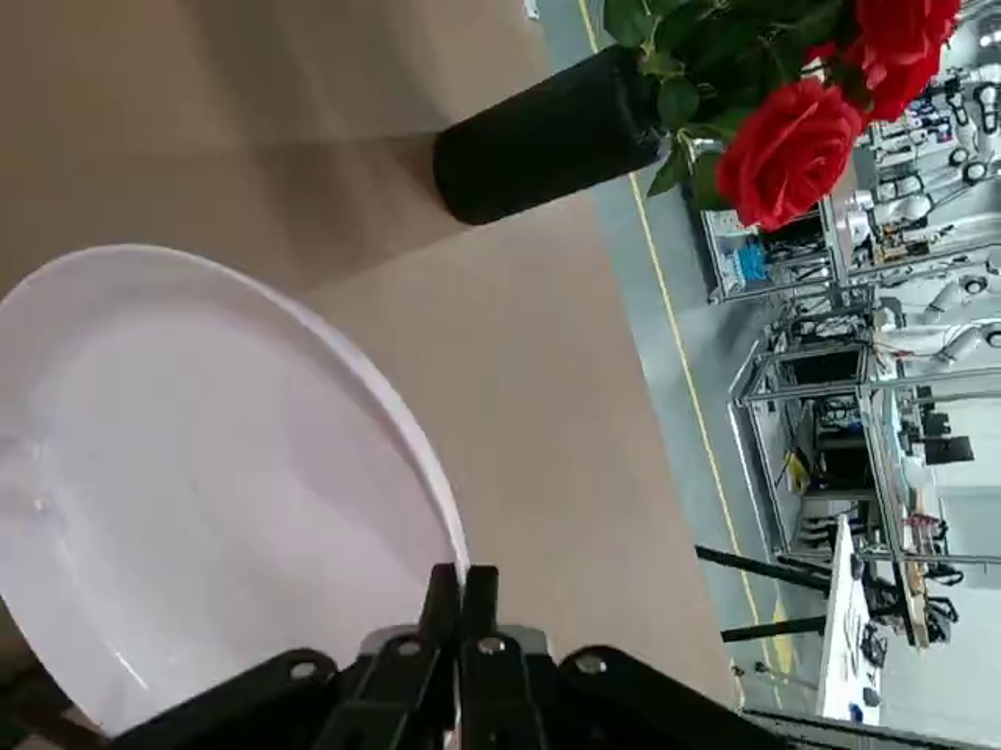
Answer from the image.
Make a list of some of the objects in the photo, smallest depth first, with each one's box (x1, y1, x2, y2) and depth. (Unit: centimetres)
- red rose: [716, 78, 862, 230]; 39.2 cm
- red rose: [805, 41, 837, 62]; 40.6 cm
- red rose: [845, 42, 942, 125]; 40.8 cm
- black vase: [433, 47, 663, 225]; 45.9 cm
- white table: [816, 516, 882, 725]; 173.0 cm

